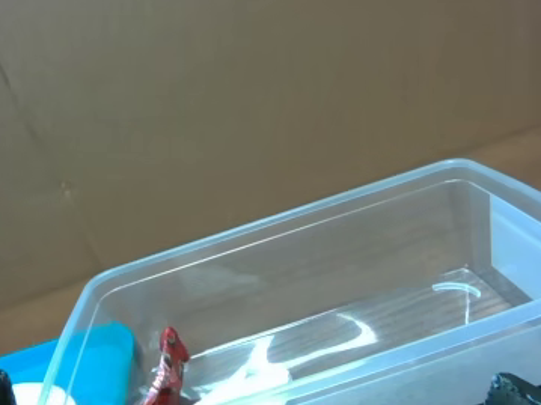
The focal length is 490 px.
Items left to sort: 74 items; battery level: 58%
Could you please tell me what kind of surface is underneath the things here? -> A brown, wood-look surface
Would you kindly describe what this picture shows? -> A clear plastic container sits in front of a plain brown backdrop, with a shiny red wrapped item and a bright blue object near its left end.
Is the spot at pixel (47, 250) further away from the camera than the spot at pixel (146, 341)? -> Yes.
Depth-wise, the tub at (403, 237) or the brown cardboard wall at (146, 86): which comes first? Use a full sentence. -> In the depth comparison of the tub at (403, 237) and the brown cardboard wall at (146, 86), the closer one is the tub.
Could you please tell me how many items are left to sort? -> There are 74 items left to sort.
